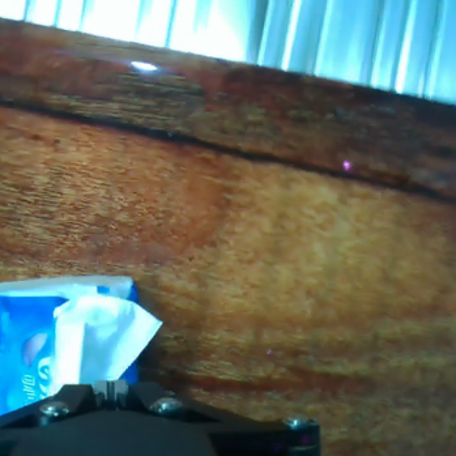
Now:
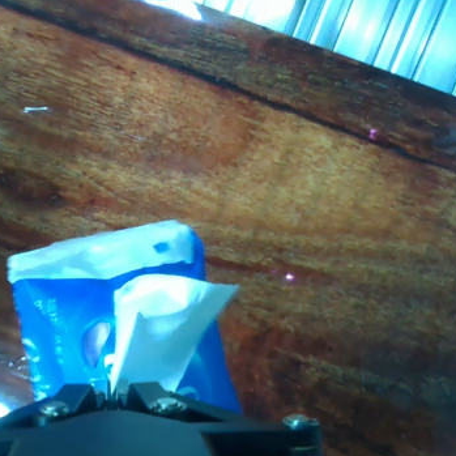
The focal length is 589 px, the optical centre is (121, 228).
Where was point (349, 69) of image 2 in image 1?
[341, 96]
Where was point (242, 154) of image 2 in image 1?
[220, 228]
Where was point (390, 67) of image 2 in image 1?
[392, 85]
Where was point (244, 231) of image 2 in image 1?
[242, 334]
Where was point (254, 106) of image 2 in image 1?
[224, 162]
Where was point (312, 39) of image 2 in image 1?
[284, 65]
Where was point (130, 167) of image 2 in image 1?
[70, 268]
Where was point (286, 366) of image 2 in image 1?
out of view
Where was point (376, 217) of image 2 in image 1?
[417, 289]
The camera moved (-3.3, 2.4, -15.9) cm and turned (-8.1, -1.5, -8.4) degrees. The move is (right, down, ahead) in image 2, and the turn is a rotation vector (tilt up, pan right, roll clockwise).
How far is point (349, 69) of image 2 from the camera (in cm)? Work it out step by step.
Same point in image 1: (341, 96)
Lens distortion: small
Without the rotation = (341, 96) rotated by (8.1, 1.5, 8.4) degrees = (392, 41)
Shift in x = 392 - 349 = 43 px
Pixels from centre = 392 - 121 = 271 px
Depth = (focal length * move right - pixels from centre * move ahead) / shift = (589 * (-3.3) - 271 * (-15.9)) / 43 = (-1943.7 - (-4308.9)) / 43 = 2365.2 / 43 = 55.0 cm
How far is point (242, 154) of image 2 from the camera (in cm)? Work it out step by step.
Same point in image 1: (220, 228)
Lens distortion: small
Without the rotation = (220, 228) rotated by (8.1, 1.5, 8.4) degrees = (242, 160)
Shift in y = 160 - 154 = 6 px, too small to triangulate
Estimated depth ~ 56.5 cm
